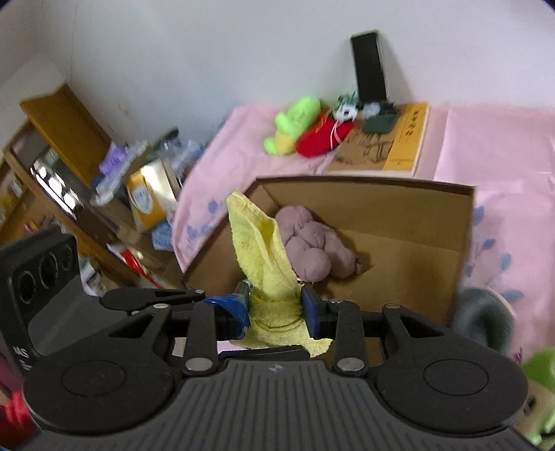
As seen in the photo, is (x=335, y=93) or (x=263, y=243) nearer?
(x=263, y=243)

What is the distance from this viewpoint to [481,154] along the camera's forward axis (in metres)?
0.31

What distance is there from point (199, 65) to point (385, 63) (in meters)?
0.60

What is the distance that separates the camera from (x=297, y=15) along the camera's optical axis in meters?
0.44

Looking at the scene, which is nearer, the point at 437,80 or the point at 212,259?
the point at 212,259

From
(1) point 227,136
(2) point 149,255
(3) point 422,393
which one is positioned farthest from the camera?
(2) point 149,255

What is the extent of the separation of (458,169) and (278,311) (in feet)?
1.19

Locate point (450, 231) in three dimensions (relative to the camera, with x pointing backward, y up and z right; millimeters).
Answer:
(-239, -5, 190)

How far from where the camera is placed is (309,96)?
0.63 metres

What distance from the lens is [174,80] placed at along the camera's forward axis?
833 millimetres

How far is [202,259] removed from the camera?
350 mm

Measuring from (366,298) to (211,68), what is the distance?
2.616 feet

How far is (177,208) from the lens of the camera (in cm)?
69.0

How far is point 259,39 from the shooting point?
21.35 inches

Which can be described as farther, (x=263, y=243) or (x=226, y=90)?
(x=226, y=90)

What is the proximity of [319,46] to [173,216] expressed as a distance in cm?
60.5

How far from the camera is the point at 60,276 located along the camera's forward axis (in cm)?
13.0

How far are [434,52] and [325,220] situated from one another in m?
0.41

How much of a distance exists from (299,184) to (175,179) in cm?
56.7

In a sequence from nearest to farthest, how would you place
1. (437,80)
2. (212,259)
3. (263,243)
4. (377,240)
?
(263,243) → (377,240) → (212,259) → (437,80)

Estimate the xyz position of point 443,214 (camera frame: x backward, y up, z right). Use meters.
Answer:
(-0.229, 0.014, 0.173)

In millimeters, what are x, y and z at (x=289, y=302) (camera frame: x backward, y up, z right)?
(-142, -42, 7)

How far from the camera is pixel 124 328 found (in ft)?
0.24
